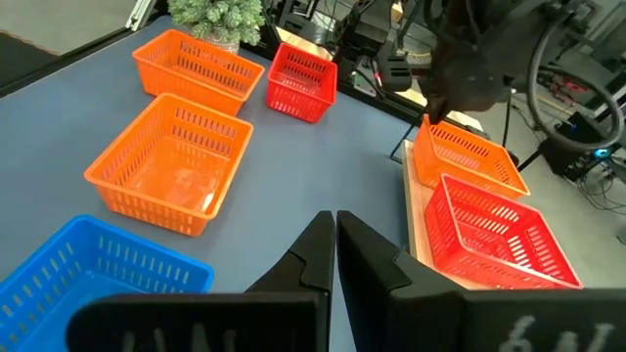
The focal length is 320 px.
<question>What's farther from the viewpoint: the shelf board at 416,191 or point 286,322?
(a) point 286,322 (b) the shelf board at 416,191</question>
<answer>b</answer>
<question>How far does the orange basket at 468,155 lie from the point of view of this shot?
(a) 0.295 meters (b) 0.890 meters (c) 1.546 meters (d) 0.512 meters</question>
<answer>d</answer>
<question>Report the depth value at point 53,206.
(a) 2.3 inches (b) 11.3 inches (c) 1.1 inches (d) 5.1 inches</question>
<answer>b</answer>
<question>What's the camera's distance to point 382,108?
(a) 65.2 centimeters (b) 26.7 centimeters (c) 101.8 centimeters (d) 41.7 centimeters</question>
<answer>a</answer>
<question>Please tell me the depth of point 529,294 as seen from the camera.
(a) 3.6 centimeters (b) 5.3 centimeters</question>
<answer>a</answer>
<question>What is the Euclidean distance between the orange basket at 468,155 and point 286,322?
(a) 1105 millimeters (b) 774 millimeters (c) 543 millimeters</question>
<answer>c</answer>
